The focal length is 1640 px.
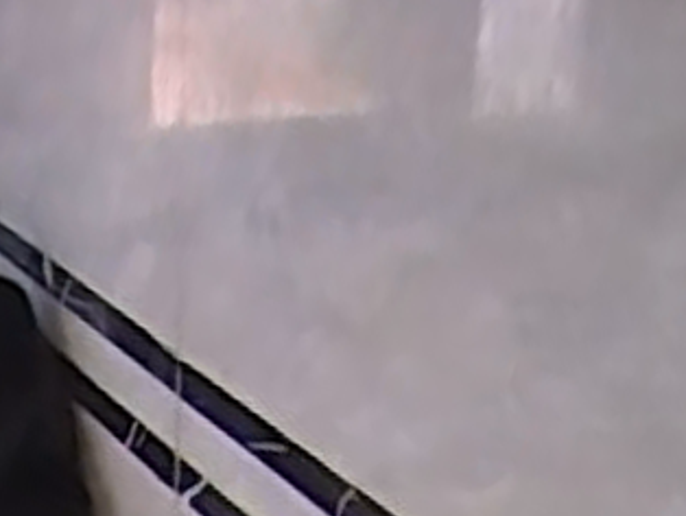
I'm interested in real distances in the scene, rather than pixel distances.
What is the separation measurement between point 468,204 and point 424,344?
73 mm

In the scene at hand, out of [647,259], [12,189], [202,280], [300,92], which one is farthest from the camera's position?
[12,189]

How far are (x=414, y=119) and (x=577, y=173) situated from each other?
11.7 centimetres

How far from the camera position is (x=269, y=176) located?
936mm

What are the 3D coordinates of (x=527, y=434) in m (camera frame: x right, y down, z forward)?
(0.082, 0.079, 0.739)

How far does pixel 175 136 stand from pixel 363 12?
1.122 feet

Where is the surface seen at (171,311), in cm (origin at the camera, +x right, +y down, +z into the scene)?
(-11.3, 3.5, 108.4)

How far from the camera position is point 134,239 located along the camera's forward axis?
3.694 feet

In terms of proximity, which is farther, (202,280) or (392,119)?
(202,280)

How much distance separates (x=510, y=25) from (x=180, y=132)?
0.411 metres

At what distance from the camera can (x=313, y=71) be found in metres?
0.894

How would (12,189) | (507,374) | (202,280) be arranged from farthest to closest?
(12,189), (202,280), (507,374)

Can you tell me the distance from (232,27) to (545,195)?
30.7 centimetres

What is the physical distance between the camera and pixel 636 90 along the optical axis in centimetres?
62.7

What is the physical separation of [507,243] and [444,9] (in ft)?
0.342

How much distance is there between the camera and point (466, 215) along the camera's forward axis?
77.6cm

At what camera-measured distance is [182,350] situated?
1.074 meters

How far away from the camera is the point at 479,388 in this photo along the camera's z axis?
76.7cm

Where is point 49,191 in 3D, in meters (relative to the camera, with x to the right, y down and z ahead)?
(-0.235, -0.054, 1.305)

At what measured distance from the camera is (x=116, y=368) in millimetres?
1181

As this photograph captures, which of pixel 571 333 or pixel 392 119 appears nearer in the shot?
pixel 571 333

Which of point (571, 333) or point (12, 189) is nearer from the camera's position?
point (571, 333)

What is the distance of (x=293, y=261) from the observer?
917mm
